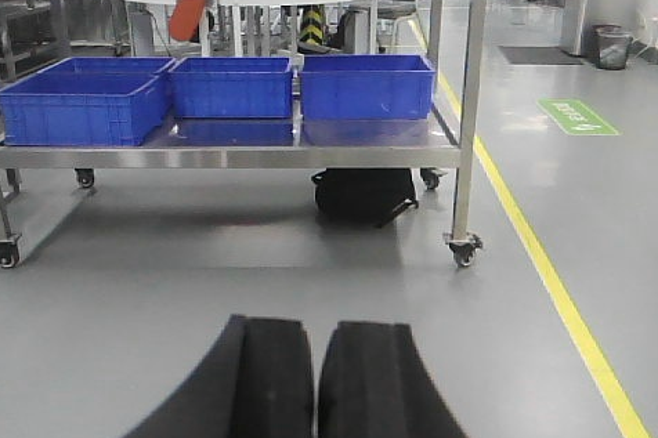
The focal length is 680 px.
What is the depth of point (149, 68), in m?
2.461
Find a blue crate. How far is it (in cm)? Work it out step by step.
Pixel: (344, 87)
Edge pixels: (302, 87), (431, 87)
Size in the image = 431 - 302 = 129 px
Real size ≈ 42.9 cm
Distance from the camera = focal length * real size / size in the image = 680 * 42.9 / 129 = 226.1 cm
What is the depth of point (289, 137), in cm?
209.1
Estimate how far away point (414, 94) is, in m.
2.257
